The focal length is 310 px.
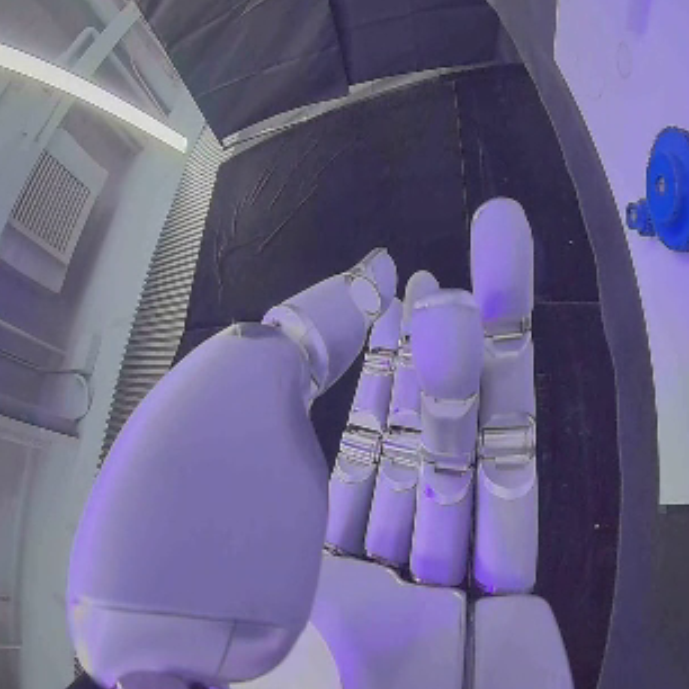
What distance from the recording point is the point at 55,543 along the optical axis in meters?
0.89

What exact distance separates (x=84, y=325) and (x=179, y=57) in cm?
119.5

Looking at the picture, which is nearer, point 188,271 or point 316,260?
point 316,260

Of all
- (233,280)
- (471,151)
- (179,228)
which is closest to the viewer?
(471,151)

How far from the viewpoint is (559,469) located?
0.58 m

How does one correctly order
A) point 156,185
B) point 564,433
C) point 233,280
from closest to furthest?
point 564,433
point 233,280
point 156,185

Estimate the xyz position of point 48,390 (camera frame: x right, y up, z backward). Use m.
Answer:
(-1.696, -0.176, -1.229)

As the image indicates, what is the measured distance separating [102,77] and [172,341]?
6.147 feet

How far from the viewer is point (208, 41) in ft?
2.92

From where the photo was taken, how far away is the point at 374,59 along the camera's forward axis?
1.01m

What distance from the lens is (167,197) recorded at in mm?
1412

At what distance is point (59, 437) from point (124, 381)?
494 millimetres

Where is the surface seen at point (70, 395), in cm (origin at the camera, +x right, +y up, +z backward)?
(-138.9, -18.0, -115.5)

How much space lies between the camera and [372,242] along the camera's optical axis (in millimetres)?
877

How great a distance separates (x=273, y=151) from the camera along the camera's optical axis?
3.862 feet

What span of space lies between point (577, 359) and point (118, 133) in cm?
261.2

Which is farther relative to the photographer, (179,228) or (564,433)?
(179,228)

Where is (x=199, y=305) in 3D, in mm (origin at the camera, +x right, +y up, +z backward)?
(-533, 125, -1050)

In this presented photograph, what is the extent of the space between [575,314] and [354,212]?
660 mm

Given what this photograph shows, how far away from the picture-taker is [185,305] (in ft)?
3.54

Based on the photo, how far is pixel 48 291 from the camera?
119.3cm

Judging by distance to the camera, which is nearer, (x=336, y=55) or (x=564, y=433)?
(x=564, y=433)

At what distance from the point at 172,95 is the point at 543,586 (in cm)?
314.6
